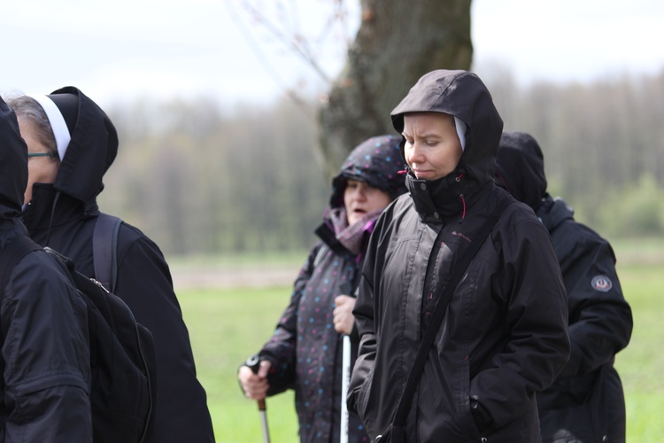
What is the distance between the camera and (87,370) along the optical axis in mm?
4445

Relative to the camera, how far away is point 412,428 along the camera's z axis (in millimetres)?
6012

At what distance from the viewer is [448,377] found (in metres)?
5.87

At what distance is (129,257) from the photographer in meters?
6.05

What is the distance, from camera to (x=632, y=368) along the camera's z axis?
32.5 m

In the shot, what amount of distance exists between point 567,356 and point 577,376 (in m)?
1.72

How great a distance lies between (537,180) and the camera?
26.3 feet

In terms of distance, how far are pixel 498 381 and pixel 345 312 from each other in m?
2.23

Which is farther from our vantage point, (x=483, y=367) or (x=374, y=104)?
(x=374, y=104)

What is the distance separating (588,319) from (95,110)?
253cm

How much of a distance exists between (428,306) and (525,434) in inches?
21.9

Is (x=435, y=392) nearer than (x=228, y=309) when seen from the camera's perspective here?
Yes

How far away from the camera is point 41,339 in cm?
423

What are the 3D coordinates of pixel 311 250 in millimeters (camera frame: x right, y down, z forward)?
(-113, 156, 9367)

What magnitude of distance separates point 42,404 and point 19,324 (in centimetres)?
23

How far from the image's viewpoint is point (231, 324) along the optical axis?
53219 millimetres

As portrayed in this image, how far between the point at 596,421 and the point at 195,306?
57790mm

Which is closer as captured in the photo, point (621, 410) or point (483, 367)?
point (483, 367)

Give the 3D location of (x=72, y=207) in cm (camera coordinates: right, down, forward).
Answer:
(-93, -5, 618)

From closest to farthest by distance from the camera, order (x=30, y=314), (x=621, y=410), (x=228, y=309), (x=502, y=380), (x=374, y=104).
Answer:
(x=30, y=314) → (x=502, y=380) → (x=621, y=410) → (x=374, y=104) → (x=228, y=309)

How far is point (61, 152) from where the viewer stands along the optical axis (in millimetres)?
6090

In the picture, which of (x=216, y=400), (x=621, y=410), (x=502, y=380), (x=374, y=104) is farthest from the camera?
(x=216, y=400)

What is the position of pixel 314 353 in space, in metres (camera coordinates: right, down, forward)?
(-0.08, 0.65, 8.41)
